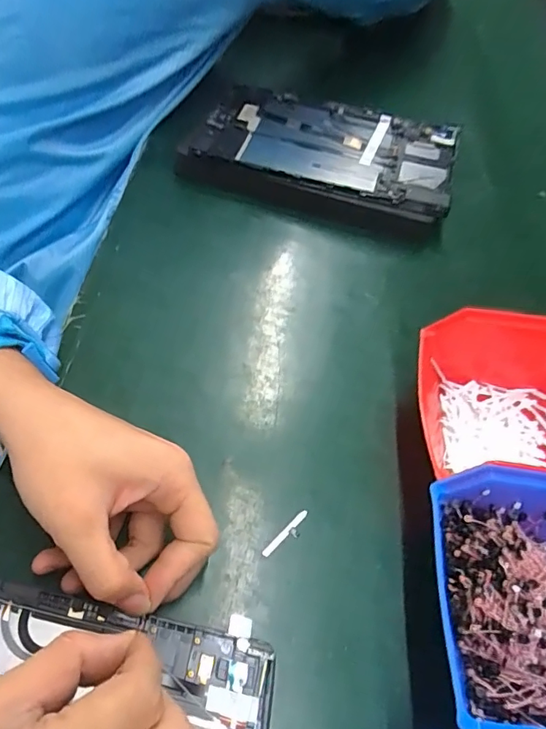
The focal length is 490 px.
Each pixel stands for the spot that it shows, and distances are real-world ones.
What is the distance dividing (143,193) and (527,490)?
431mm

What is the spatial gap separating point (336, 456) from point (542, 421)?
147 mm

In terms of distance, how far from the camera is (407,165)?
0.522 meters

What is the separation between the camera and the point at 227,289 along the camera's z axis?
0.416 metres

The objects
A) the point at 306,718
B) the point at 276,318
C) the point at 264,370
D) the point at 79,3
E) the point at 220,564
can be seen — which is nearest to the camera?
the point at 306,718

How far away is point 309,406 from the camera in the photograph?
34.9cm

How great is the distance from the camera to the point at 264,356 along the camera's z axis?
37.3 cm

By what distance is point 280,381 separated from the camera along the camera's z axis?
14.14 inches

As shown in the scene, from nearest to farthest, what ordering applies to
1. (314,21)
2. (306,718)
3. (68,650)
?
1. (68,650)
2. (306,718)
3. (314,21)

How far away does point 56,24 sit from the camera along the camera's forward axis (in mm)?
495

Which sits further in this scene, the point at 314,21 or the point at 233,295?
the point at 314,21

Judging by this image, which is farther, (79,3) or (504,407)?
(79,3)

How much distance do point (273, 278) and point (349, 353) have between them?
9.3 cm

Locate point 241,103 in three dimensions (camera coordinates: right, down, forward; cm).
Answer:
(-4.2, -26.3, 56.5)

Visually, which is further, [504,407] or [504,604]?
[504,407]

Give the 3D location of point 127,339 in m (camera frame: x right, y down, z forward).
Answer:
(-0.112, -0.015, 0.360)

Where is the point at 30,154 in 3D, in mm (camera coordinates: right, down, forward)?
(-263, -217, 523)

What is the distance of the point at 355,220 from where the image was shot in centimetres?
49.3

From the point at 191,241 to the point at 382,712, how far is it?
37.7 centimetres

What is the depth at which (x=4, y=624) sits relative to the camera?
0.643ft

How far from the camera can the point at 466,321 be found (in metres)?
0.345

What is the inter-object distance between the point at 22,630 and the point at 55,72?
523 millimetres

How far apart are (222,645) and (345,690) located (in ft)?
0.228
